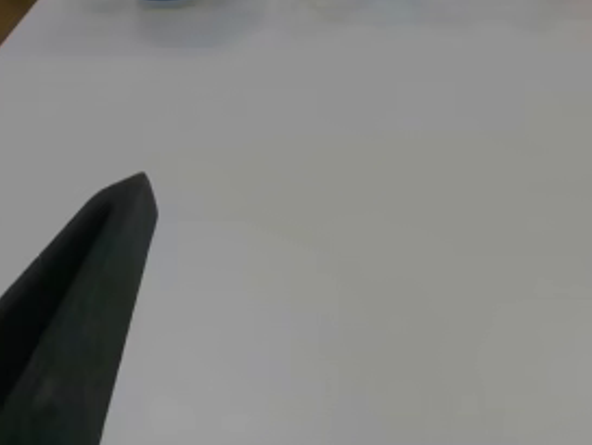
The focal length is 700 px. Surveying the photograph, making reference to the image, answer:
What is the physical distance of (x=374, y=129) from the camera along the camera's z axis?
15.14 inches

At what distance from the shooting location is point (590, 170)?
0.343 m

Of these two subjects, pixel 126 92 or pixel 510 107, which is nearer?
pixel 510 107

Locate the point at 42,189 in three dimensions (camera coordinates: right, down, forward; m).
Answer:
(-0.127, -0.016, 0.370)

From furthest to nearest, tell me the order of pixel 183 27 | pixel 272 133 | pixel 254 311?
pixel 183 27 → pixel 272 133 → pixel 254 311

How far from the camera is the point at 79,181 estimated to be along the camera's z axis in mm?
372

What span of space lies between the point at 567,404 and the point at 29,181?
0.925 ft

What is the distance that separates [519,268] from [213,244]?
0.454ft

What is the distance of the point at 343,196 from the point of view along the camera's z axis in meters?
0.345

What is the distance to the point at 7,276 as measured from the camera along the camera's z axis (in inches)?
12.82

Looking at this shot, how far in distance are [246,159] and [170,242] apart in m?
0.067

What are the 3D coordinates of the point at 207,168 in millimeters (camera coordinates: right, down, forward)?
(-45, -28, 371)

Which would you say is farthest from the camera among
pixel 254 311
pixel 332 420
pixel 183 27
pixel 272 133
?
pixel 183 27

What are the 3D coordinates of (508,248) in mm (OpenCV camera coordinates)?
(96, 12, 309)

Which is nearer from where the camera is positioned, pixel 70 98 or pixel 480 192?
pixel 480 192

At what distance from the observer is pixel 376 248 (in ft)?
1.039

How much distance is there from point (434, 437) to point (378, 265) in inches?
3.44

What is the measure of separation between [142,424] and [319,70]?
0.251 metres

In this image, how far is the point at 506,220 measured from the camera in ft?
1.058

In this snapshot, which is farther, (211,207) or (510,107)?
(510,107)

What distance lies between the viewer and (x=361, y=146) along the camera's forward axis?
0.373m

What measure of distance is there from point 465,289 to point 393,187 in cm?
7.4

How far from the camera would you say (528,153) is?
358mm
